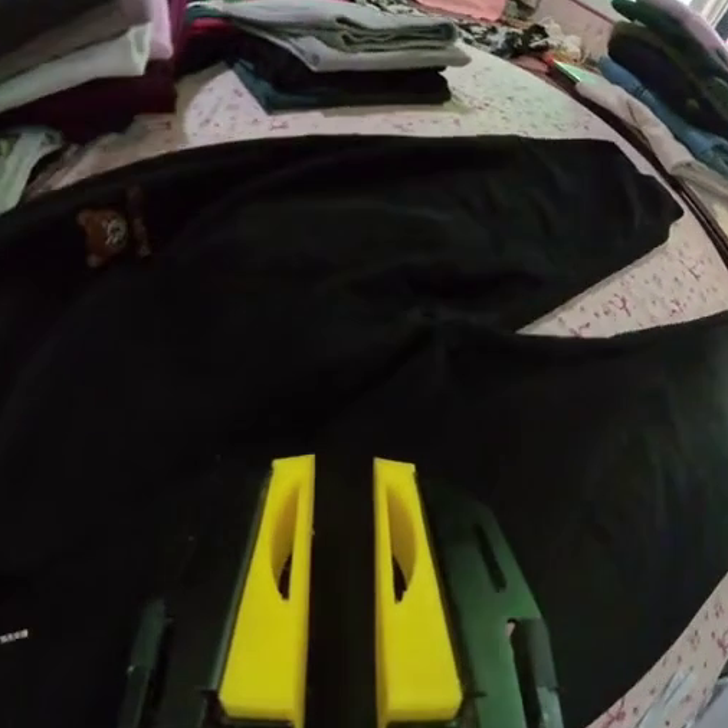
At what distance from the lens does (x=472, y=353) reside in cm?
31.1

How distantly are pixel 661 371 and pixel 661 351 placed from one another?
2.9cm

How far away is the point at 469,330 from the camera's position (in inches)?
12.30

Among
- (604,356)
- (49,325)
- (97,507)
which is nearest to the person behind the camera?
(97,507)

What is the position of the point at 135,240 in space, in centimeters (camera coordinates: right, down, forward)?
(-18.8, -11.3, 30.9)

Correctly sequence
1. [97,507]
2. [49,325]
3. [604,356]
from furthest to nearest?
1. [604,356]
2. [49,325]
3. [97,507]

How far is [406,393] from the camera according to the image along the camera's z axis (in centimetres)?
28.0

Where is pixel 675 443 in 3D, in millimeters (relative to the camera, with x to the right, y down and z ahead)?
(300, 58, 319)

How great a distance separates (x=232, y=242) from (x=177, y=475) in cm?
19.0

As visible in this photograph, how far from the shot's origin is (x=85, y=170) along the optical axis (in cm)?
39.7

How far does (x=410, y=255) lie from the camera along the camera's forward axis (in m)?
0.349

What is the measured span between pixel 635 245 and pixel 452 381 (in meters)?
0.402

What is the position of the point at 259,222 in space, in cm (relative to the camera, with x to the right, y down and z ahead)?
(-8.5, -12.2, 33.3)

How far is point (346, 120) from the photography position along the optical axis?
501 millimetres

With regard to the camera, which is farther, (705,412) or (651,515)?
(705,412)

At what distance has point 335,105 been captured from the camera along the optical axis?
1.685 ft

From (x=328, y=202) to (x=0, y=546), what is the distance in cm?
38.0

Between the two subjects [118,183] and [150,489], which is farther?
[118,183]

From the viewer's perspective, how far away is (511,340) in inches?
12.71

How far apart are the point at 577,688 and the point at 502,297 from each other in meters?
0.330

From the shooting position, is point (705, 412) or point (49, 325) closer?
point (49, 325)

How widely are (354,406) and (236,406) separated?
77mm

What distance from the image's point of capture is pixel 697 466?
0.313 m
